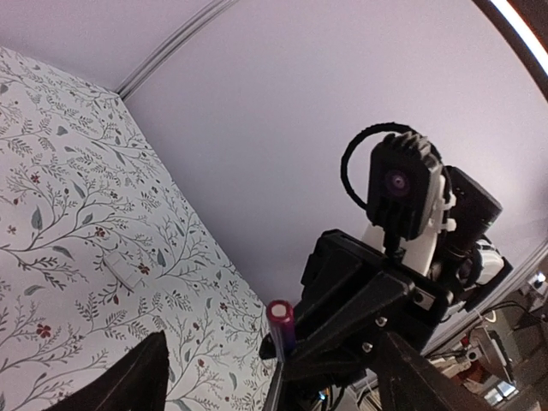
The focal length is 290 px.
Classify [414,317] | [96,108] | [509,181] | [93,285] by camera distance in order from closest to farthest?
[414,317] < [93,285] < [96,108] < [509,181]

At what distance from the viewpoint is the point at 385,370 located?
0.226 feet

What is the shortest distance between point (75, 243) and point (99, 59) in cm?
49.0

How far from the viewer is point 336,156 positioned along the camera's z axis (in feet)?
2.070

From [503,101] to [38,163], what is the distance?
0.947m

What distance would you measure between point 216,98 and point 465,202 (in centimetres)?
60.5

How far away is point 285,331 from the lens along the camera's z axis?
10.6cm

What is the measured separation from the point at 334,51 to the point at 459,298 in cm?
58.7

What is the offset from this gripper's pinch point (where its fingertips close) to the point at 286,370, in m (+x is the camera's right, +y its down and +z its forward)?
(0.006, 0.023, 0.022)

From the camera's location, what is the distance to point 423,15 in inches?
22.65

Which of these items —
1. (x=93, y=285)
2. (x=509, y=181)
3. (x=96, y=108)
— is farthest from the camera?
(x=509, y=181)

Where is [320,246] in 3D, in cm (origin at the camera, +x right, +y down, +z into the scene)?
(3.3, 3.0, 19.5)

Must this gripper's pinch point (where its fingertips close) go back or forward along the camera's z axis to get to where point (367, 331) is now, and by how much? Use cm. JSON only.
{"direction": "forward", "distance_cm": 5.5}

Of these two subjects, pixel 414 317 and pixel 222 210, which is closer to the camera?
pixel 414 317

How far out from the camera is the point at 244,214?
0.667 metres

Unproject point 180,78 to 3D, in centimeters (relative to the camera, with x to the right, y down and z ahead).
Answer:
(-23.4, -31.5, 67.7)

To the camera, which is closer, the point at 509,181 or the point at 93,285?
the point at 93,285

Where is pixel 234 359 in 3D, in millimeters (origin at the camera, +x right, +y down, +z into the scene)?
(-55, 229, 381)

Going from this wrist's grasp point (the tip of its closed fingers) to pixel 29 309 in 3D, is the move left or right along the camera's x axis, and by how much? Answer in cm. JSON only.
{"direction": "left", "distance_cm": 20.4}

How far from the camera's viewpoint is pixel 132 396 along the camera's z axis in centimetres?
5.5

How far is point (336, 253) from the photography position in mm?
174

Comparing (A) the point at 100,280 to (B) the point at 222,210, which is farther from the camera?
(B) the point at 222,210

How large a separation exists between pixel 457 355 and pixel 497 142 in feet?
1.854

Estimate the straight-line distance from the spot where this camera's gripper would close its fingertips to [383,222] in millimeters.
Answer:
95

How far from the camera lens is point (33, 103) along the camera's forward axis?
12.75 inches

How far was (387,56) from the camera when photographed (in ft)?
1.967

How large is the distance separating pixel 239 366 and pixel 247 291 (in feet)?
0.682
